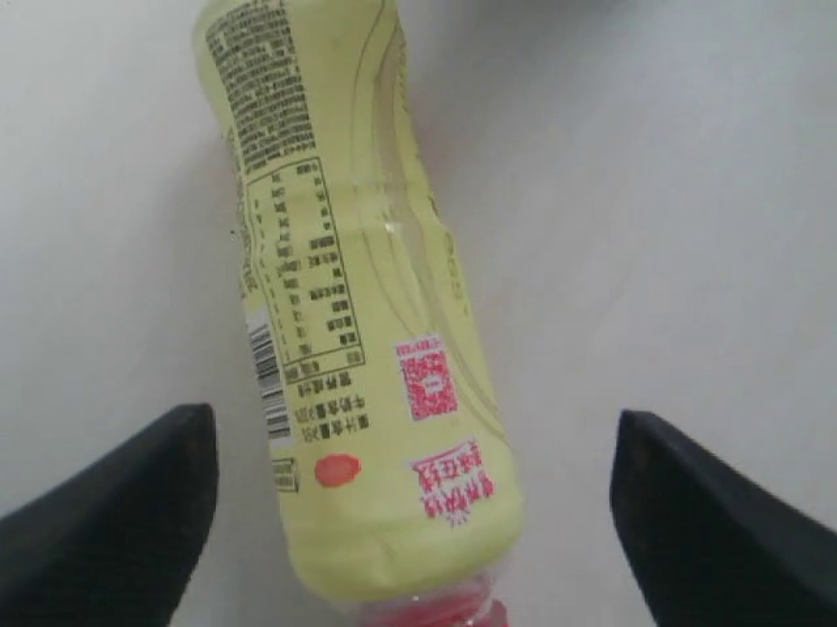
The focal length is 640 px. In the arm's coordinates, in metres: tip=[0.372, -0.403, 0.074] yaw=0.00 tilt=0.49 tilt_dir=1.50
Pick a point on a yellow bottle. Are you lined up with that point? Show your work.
Yellow bottle: pixel (355, 328)
Where the gripper would land: (419, 440)
Gap right in the image ≈ -0.015 m
Gap up in the image ≈ 0.025 m
Image right, in the arm's axes = (cos(yaw), sin(yaw)) = (cos(0.00), sin(0.00)) = (1.000, 0.000)
Image up, in the arm's axes = (-sin(yaw), cos(yaw)) = (0.000, 1.000)
Move = gap right × image right + gap up × image up = -0.015 × (1.000, 0.000) + 0.025 × (0.000, 1.000) = (-0.015, 0.025) m
Target = tip + move = (0.372, -0.403) + (-0.015, 0.025) = (0.357, -0.378) m
Distance to move = √((-0.015)² + 0.025²) = 0.029 m
Lined up (within 0.02 m)? 0.029 ≥ 0.02, so no
